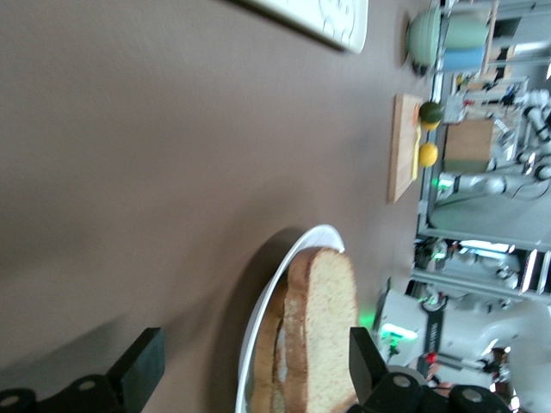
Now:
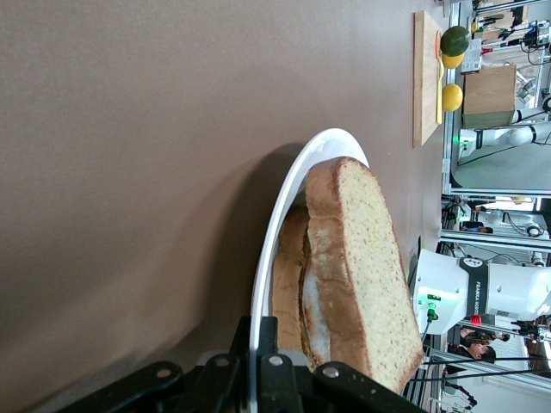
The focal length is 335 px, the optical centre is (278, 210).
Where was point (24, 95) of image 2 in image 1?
[156, 241]
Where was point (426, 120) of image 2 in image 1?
[400, 180]
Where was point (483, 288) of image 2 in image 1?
[438, 330]
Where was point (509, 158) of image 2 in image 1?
[482, 204]
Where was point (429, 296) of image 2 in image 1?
[391, 333]
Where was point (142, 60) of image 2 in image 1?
[206, 205]
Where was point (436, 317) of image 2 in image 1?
[396, 352]
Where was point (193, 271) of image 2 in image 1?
[217, 323]
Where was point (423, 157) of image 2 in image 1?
[396, 209]
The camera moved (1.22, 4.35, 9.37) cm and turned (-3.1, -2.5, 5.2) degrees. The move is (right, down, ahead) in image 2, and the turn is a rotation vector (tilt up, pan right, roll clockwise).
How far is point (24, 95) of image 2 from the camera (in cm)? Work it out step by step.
Same point in image 1: (156, 241)
Lens distortion: small
With the camera's turn undone = (156, 241) rotated by (3.1, 2.5, -5.2) degrees = (175, 233)
Shift in x = 175 - 24 = 151 px
Pixels from centre = 175 - 278 = -103 px
Depth = (focal length * move right - pixels from centre * move ahead) / shift = (335 * 1.22 - (-103) * 9.37) / 151 = (408.7 - (-965.11)) / 151 = 1373.81 / 151 = 9.1 cm
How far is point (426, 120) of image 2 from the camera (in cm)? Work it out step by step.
Same point in image 1: (400, 180)
Lens distortion: small
With the camera's turn undone = (400, 180) rotated by (3.1, 2.5, -5.2) degrees = (414, 149)
Shift in y = 149 - 120 = 29 px
Pixels from centre = 149 - 210 = -61 px
Depth = (focal length * move down - pixels from centre * move ahead) / shift = (335 * 4.35 - (-61) * 9.37) / 29 = (1457.25 - (-571.57)) / 29 = 2028.82 / 29 = 70.0 cm
